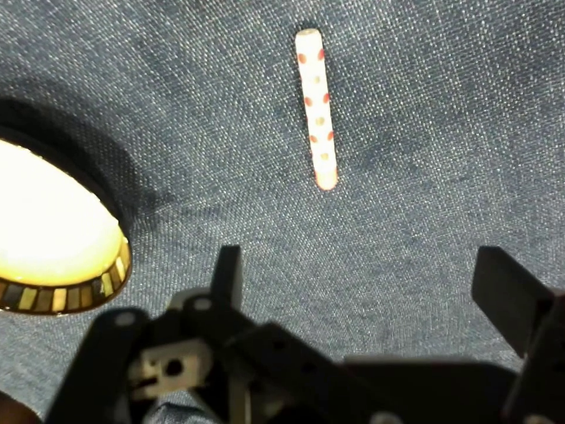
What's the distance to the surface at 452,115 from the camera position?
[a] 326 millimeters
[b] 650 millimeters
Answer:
a
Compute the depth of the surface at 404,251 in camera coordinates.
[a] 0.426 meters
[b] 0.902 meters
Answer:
a
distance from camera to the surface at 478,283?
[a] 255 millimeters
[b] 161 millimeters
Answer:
b
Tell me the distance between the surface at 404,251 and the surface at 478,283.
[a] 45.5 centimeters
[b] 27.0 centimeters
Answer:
b
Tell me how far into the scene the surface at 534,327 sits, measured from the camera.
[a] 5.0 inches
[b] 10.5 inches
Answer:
a
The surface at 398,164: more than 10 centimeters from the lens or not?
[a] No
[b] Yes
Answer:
b
